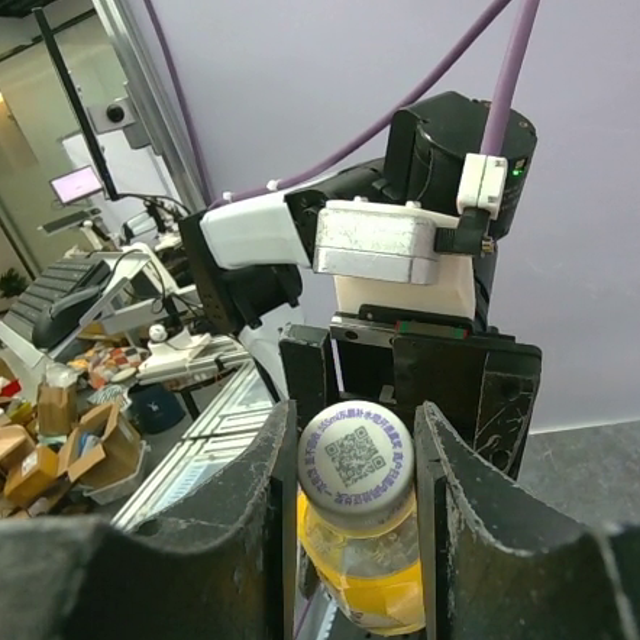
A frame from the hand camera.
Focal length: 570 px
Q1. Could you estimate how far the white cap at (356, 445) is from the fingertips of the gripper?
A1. roughly 1.4 cm

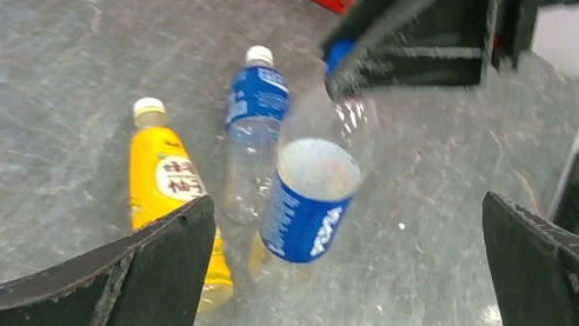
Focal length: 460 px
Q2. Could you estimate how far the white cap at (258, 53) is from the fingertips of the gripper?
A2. roughly 42.3 cm

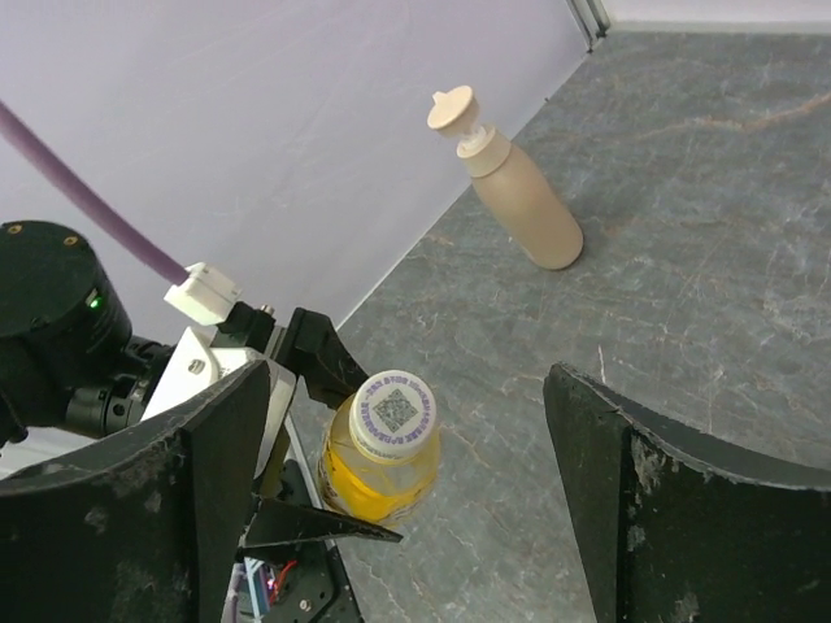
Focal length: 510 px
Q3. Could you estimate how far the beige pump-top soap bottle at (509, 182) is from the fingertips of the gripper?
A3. roughly 35.5 cm

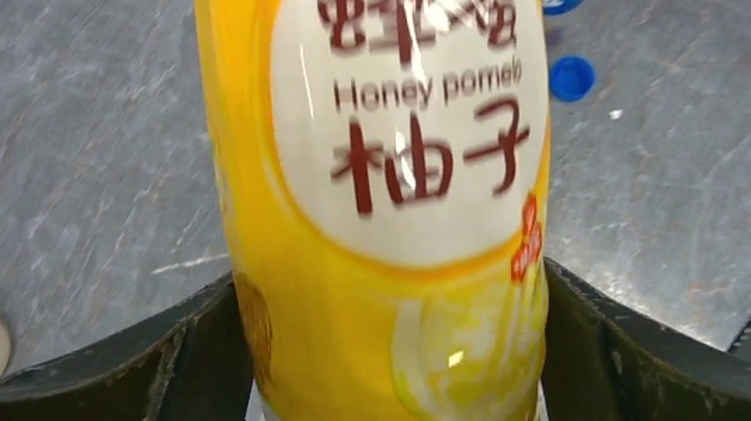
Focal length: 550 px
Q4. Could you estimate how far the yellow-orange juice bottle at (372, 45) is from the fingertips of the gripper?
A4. roughly 7.8 cm

